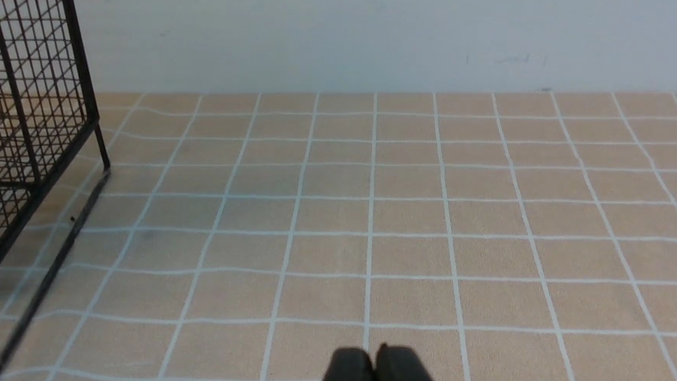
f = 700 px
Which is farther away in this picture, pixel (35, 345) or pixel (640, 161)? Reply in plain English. Pixel (640, 161), by depth.
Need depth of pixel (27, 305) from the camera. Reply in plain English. Depth: 37.4 cm.
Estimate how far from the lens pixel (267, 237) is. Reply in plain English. I'd estimate 42.4 cm.
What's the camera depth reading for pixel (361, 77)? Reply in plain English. I'd estimate 58.1 cm.
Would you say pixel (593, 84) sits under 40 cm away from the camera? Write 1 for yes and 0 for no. 0
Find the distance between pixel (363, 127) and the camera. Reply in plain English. Somewhere near 54.3 cm.
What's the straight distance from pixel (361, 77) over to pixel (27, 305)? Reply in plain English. 31.8 cm
